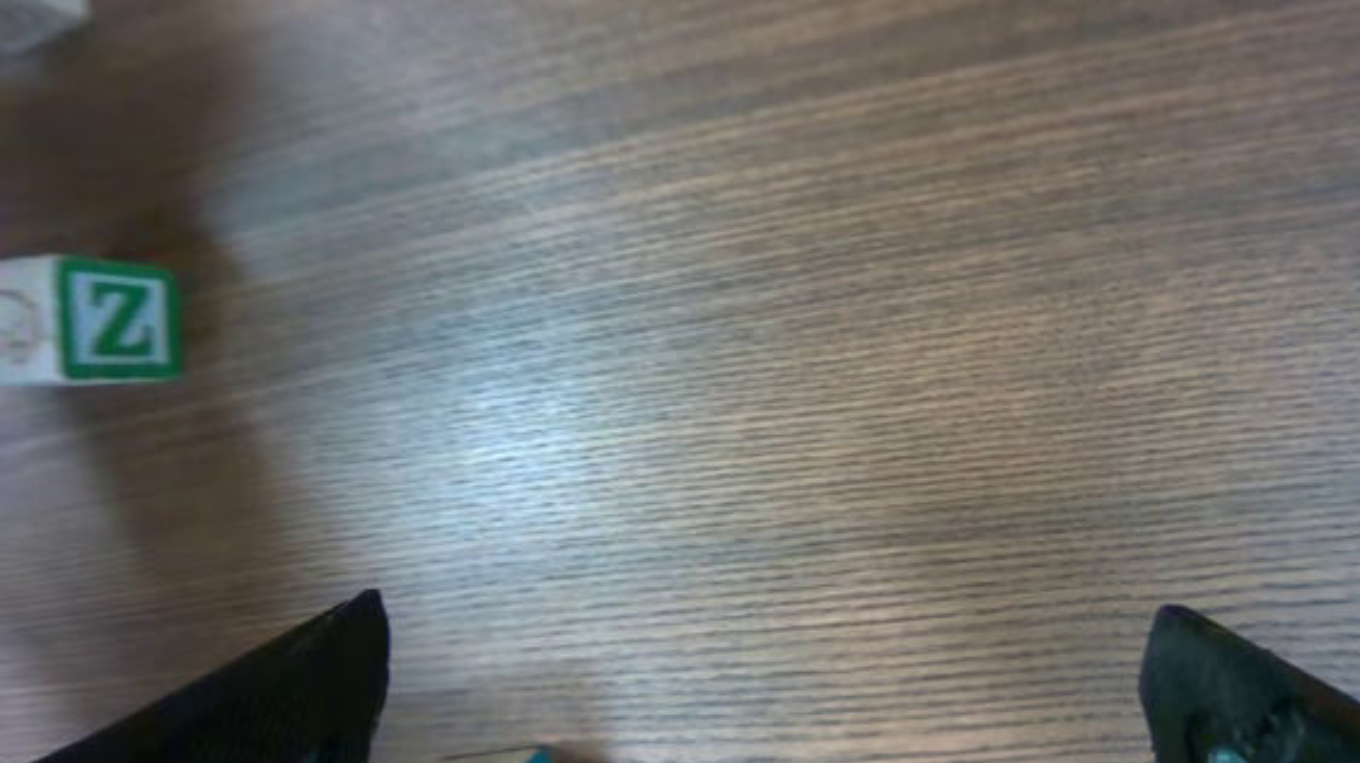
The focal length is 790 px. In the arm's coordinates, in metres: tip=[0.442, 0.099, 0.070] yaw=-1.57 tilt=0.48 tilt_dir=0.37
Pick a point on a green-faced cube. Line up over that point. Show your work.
Green-faced cube: at (88, 310)
Spot straight below the gripper: (833, 521)
Gap right in the picture ≈ -0.179 m
Gap up in the picture ≈ 0.047 m
Picture right, in the arm's axes = (cos(yaw), sin(yaw)) = (cos(-1.57), sin(-1.57)) = (0.001, -1.000)
Picture up, in the arm's axes = (-sin(yaw), cos(yaw)) = (1.000, 0.001)
Move = gap right · picture right + gap up · picture up = -0.179 · (0.001, -1.000) + 0.047 · (1.000, 0.001) = (0.047, 0.179) m
Goal = tip + move = (0.442, 0.099) + (0.047, 0.179) = (0.489, 0.278) m
Distance to move = √(0.047² + 0.179²) = 0.185 m
Lined up before moving (within 0.02 m)? 0.185 ≥ 0.02, so no
